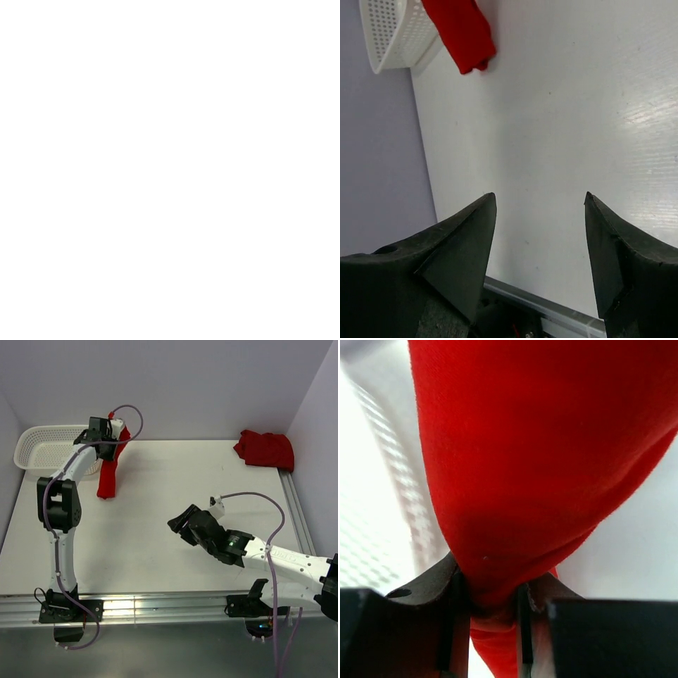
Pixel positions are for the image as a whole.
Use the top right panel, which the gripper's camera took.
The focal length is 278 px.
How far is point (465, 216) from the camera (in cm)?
10.9
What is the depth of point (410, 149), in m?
0.704
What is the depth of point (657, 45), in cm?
23.6
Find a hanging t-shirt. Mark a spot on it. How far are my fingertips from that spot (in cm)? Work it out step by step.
Where the fingertips would meet: at (539, 201), depth ~ 14.9 cm
Hanging t-shirt: at (463, 31), depth ~ 38.6 cm
Ahead = object depth - fingertip depth = 38.6 - 14.9 = 23.7 cm
Right of the fingertips ~ -11.5 cm
Down from the fingertips ~ -20.9 cm
Distance = sqrt(ahead**2 + right**2 + down**2) = sqrt(23.7**2 + (-11.5)**2 + (-20.9)**2) = 33.6 cm
